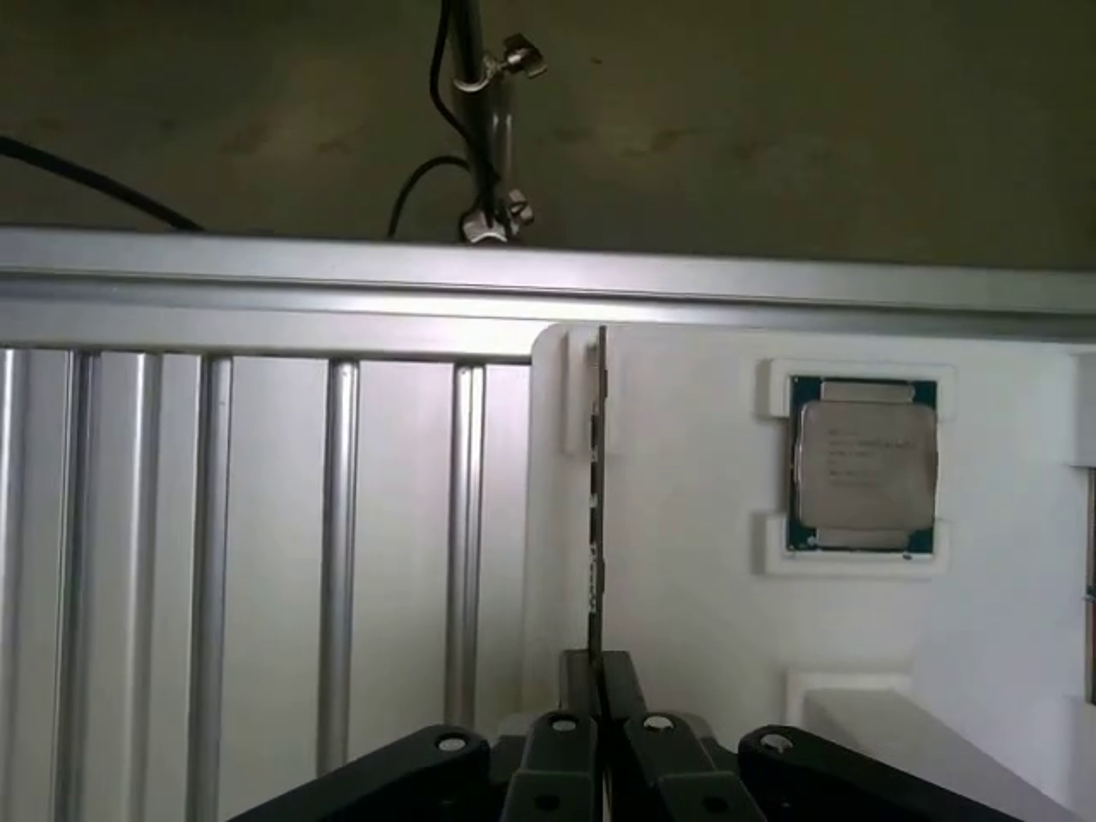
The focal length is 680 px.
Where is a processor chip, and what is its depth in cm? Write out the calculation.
Position in the image: (862, 432)
Edges: (861, 551), (865, 381)
Size in the image = sqrt((865 - 861)^2 + (551 - 381)^2) = 170 px
Actual size ≈ 5.1 cm
Distance from the camera = focal length * actual size / size in the image = 680 * 5.1 / 170 = 20.4 cm
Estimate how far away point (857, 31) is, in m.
1.15
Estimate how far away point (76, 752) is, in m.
0.20
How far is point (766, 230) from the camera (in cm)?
110.9
